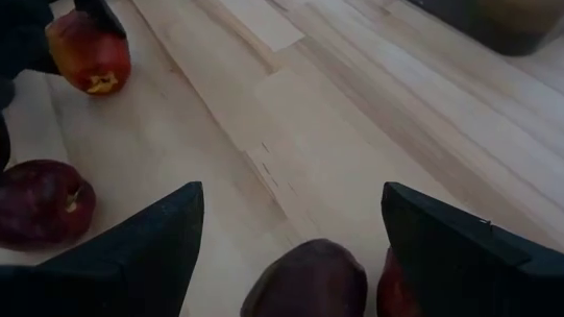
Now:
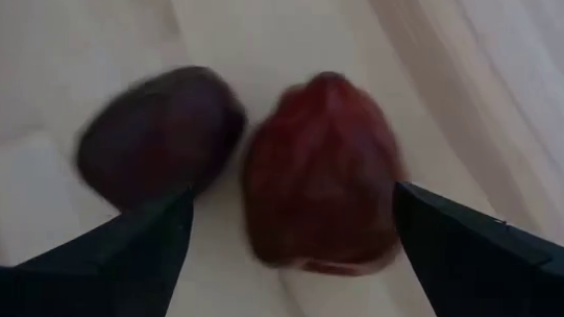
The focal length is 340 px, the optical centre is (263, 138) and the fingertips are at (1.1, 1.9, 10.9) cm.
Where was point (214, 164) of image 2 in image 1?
[357, 312]
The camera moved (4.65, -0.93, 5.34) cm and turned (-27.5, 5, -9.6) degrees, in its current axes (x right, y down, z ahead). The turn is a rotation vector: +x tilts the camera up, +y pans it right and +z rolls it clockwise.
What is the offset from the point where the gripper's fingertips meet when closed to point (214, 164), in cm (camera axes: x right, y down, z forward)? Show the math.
In image 1: (357, 312)
Lens distortion: small
Without the rotation = (357, 312) rotated by (27.5, -5, 9.6) degrees = (303, 144)
Parallax in x = 303 - 214 = 89 px
Pixels from centre = 303 - 263 = 40 px
Depth = (focal length * move right - pixels from centre * move ahead) / parallax = (340 * 4.65 - 40 * 5.34) / 89 = (1581 - 213.6) / 89 = 1367.4 / 89 = 15.4 cm
Right of the camera = (x - centre x) * depth / focal length = (214 - 263) * 15.4 / 340 = -2.2 cm
Down from the camera = (y - centre y) * depth / focal length = (164 - 138) * 15.4 / 340 = 1.2 cm
From the fingertips = (right, down, depth) - fingertips = (-2.2, 1.2, 15.4) - (1.1, 1.9, 10.9) = (-3.3, -0.7, 4.5) cm
Between the fingers? no
